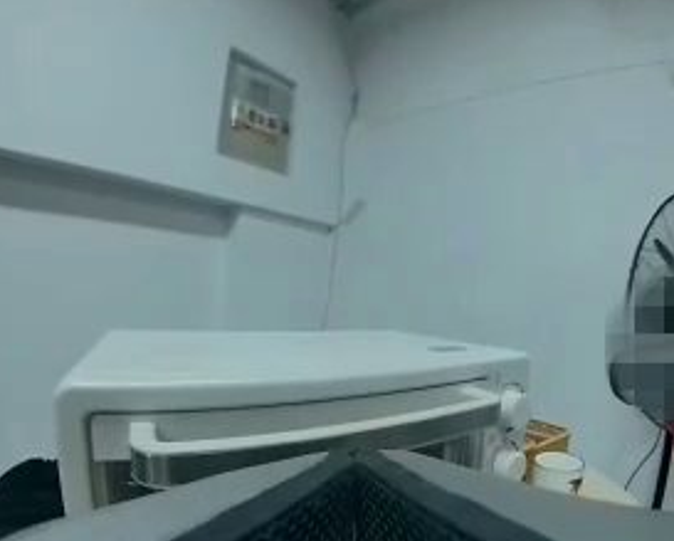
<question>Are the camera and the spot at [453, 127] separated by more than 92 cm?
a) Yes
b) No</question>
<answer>a</answer>
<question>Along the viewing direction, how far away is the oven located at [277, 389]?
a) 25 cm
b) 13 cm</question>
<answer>a</answer>
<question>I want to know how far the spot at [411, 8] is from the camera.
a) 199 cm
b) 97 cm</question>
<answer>a</answer>
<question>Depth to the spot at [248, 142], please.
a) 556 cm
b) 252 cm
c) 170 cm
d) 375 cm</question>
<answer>c</answer>
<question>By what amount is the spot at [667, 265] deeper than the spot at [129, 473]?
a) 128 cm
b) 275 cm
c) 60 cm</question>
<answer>c</answer>
